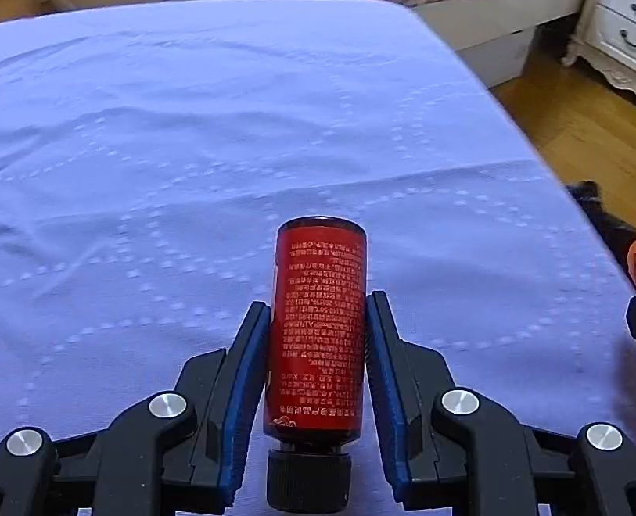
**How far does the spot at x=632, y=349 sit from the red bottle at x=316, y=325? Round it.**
6 inches.

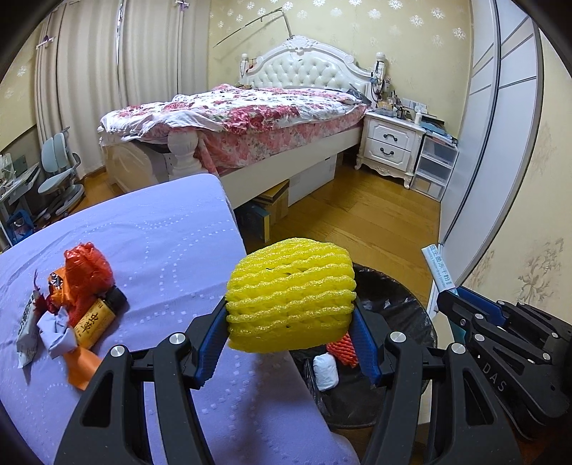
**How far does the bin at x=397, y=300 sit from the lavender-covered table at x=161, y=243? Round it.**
15 inches.

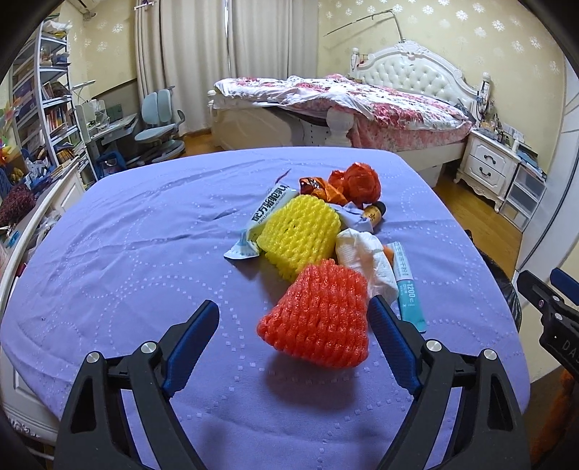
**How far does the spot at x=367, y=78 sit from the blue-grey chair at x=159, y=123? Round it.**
103 inches.

